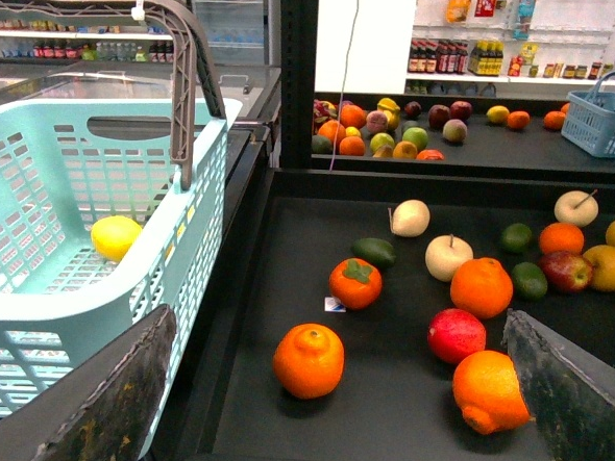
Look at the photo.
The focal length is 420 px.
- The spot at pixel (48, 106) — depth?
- Close to 49.5 centimeters.
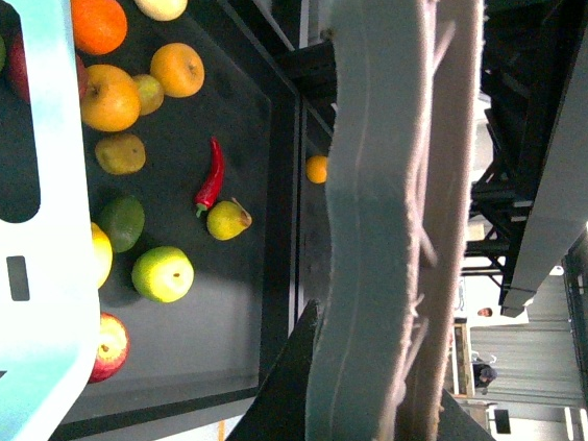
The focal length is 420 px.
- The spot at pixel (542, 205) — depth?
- Close to 65.6 centimeters.
